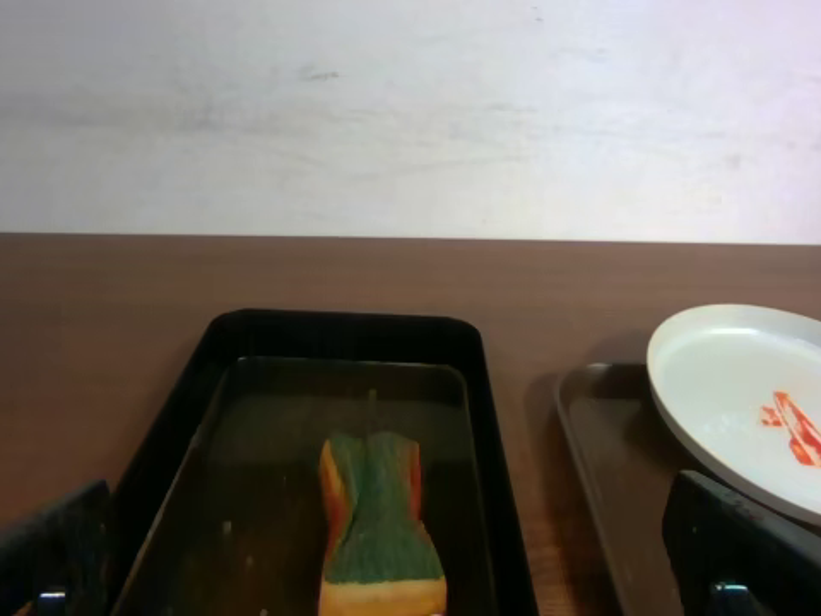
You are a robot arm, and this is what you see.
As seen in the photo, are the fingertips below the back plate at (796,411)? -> yes
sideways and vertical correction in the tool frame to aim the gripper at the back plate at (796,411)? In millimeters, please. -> 268 mm right, then 151 mm down
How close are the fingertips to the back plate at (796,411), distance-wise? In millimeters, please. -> 384 mm
